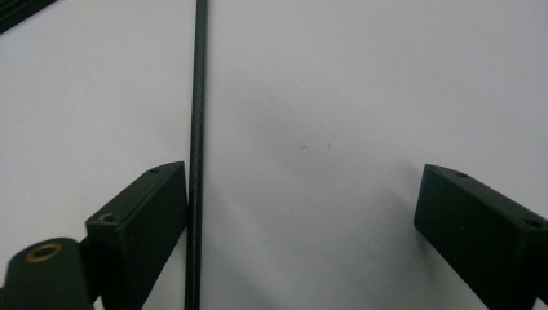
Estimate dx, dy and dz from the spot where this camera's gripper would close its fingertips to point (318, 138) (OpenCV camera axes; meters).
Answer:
(0.010, -0.013, 0.005)

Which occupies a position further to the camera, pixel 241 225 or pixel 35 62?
pixel 35 62

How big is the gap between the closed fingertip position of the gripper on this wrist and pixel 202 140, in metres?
0.041

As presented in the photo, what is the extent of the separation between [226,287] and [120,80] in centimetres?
10.0

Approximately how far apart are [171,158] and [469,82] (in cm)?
13.8

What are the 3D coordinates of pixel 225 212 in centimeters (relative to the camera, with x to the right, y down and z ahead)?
(-1.8, 2.2, 10.6)

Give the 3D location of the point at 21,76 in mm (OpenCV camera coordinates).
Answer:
(-114, -35, 126)

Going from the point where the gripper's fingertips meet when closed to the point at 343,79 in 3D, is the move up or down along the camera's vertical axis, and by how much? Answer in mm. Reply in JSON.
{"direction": "up", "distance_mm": 41}

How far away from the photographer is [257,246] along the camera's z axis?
0.337 ft

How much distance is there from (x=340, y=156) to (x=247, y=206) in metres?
0.042

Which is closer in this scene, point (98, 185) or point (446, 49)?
point (98, 185)

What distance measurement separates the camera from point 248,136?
0.117 meters

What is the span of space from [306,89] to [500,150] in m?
0.086

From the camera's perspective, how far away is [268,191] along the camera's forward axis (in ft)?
0.358

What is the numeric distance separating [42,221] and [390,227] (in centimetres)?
13.0

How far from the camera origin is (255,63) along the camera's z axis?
13.0 cm

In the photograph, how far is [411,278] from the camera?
0.328 ft

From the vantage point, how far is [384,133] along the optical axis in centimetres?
11.9

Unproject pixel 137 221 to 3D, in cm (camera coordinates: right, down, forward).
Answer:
(-3.0, 1.5, 6.3)

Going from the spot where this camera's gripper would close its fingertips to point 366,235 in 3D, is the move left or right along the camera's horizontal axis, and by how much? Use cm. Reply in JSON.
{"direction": "right", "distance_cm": 2.6}

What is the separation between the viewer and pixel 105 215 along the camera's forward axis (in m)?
0.060

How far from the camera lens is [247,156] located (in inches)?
4.49

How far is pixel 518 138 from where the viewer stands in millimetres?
120

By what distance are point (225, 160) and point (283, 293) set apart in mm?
54

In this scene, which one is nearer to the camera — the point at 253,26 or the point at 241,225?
the point at 241,225
